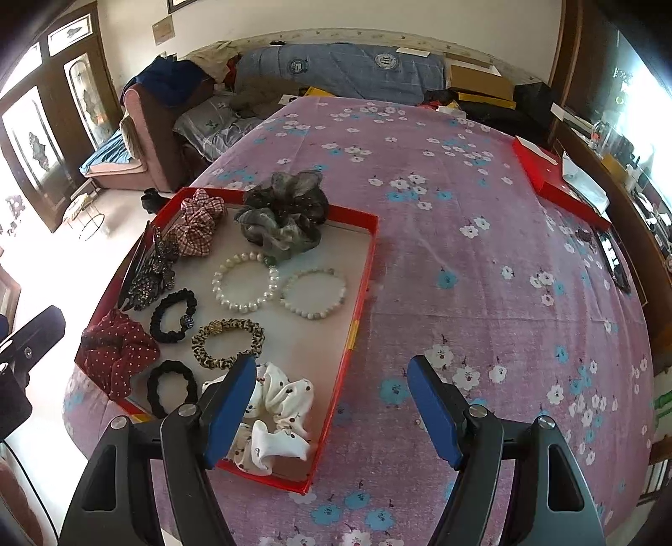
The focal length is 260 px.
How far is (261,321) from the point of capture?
0.738 feet

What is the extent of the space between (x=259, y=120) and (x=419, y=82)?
3.206 feet

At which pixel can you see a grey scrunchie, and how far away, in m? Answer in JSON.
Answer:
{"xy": [286, 219], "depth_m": 0.233}

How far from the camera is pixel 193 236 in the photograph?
24.7 centimetres

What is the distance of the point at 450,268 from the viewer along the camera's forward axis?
26.5 centimetres

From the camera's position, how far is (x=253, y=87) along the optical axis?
1.304m

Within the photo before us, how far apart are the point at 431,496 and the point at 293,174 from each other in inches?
16.65

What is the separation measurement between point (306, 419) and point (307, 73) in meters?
1.806

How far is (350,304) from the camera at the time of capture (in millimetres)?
237

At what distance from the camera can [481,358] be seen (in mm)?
210

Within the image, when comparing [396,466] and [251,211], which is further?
[251,211]

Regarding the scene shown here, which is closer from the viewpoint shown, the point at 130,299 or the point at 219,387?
the point at 219,387

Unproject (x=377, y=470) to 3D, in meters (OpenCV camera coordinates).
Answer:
(0.036, 0.141, 0.163)

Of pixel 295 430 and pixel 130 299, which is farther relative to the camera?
pixel 130 299

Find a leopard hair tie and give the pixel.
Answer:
[227,342]

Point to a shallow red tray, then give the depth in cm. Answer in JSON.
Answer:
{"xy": [362, 290], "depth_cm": 22.3}

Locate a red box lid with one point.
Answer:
(555, 181)

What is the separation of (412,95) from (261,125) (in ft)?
3.971

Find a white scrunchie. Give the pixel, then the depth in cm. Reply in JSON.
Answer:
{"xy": [279, 410], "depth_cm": 16.4}

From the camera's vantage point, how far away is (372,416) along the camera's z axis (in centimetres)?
18.8

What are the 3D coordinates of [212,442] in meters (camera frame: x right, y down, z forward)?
(-0.036, 0.046, 0.062)

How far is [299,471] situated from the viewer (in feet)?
0.511
